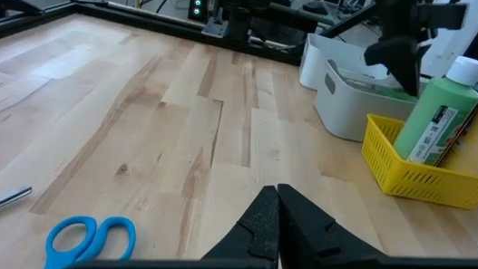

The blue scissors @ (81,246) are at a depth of 20.5 centimeters.
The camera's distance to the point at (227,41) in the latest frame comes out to 70.5 centimeters.
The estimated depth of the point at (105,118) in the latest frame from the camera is 35.8 centimeters.
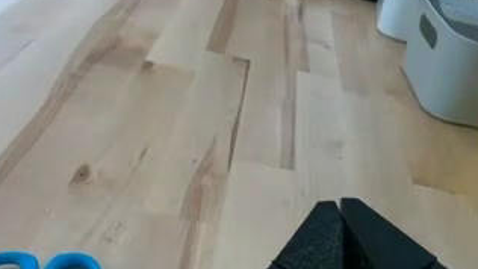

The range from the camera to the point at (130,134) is 33.7 centimeters.
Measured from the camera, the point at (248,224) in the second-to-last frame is 7.2 centimeters away.
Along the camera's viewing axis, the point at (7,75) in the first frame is 39.1 centimeters out.
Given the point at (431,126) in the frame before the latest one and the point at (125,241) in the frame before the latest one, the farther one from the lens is the point at (431,126) in the frame before the latest one.
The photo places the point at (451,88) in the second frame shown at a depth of 41.5 centimeters.
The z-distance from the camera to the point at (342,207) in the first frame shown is 30.9 centimeters.
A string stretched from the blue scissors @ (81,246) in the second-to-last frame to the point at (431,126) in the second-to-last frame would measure 33.8 centimeters.
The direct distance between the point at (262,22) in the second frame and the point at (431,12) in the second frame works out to 19.0 centimeters.
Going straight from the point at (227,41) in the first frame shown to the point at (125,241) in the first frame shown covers 57.2 centimeters.
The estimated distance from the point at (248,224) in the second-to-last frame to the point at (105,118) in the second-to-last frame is 33.1 centimeters.
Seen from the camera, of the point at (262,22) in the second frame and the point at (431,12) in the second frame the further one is the point at (262,22) in the second frame.
